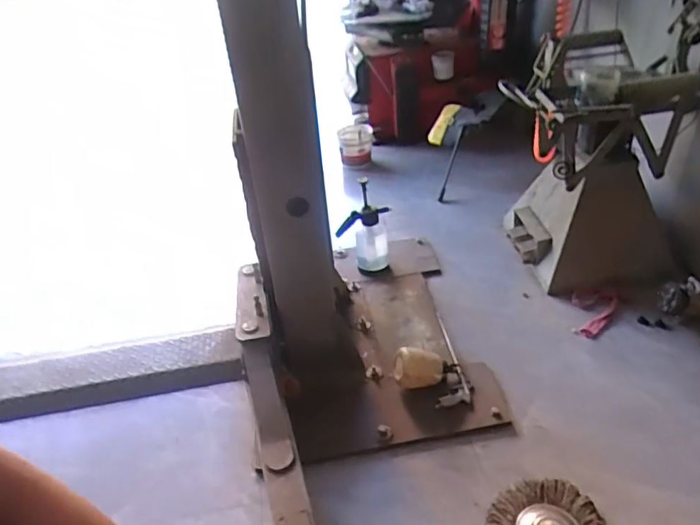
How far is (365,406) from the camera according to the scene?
1589 mm

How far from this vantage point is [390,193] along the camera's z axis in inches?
98.88

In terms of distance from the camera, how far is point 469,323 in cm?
181.2

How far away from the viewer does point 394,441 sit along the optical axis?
4.941 feet

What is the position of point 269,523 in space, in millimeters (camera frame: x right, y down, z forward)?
(-198, 641, 1389)

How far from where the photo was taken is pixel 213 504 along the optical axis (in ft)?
4.704

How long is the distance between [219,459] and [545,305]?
1.133 metres

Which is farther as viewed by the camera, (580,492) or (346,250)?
(346,250)

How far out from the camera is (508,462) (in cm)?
143.0

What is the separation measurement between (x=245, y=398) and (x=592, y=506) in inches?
37.40

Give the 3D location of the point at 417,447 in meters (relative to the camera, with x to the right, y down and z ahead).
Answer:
(0.179, 0.489, 1.485)

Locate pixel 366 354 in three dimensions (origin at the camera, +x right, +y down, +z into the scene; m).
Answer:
(0.053, 0.291, 1.774)

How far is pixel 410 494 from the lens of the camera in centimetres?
138.8

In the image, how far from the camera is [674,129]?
1818 millimetres

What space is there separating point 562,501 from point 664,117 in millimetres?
1250

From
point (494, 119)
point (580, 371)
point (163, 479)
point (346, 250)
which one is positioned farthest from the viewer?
point (494, 119)

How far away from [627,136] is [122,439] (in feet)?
5.983

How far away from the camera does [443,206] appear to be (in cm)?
238.7

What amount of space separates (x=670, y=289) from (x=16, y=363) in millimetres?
2064

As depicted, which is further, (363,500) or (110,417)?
(110,417)

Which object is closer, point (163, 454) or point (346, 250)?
point (163, 454)

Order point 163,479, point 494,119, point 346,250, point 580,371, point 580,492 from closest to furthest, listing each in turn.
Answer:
point 580,492 < point 163,479 < point 580,371 < point 346,250 < point 494,119

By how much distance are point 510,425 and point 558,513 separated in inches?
10.56
